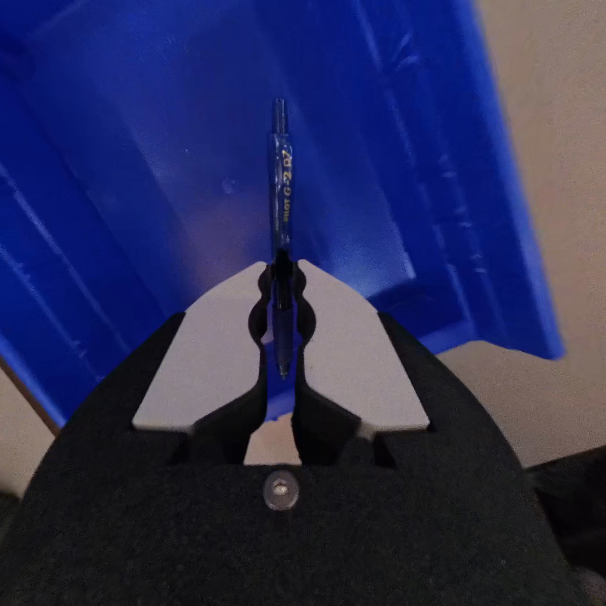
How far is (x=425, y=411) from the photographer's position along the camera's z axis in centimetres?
6.9

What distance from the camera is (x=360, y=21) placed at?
127 millimetres

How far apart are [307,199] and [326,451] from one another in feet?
0.644

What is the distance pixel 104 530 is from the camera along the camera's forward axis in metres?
0.045

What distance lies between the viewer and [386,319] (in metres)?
0.095

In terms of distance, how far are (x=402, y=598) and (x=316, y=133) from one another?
0.206 metres

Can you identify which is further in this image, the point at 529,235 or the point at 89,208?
the point at 89,208

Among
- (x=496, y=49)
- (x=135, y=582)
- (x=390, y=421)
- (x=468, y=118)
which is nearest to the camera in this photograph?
(x=135, y=582)

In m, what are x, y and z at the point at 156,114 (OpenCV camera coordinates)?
(-0.095, -0.123, 0.177)

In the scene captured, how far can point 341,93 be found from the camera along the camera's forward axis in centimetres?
17.6

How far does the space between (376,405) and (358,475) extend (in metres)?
0.019

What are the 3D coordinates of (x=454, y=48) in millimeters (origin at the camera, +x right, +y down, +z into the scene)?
(49, -83, 93)

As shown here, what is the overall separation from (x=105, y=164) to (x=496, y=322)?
0.831 feet

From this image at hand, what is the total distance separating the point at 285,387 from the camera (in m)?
0.198

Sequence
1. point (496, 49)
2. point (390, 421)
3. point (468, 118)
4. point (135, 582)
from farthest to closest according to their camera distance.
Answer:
point (496, 49), point (468, 118), point (390, 421), point (135, 582)

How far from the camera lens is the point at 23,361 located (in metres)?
0.124

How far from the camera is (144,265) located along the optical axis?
0.209 m

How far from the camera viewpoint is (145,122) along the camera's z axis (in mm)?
178

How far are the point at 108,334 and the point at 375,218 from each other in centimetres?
18.6

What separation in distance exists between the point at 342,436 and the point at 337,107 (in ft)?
0.620

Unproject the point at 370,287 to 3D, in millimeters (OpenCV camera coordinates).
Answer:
(49, -13, 220)

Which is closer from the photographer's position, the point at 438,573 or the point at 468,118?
the point at 438,573

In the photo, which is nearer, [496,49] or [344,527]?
[344,527]
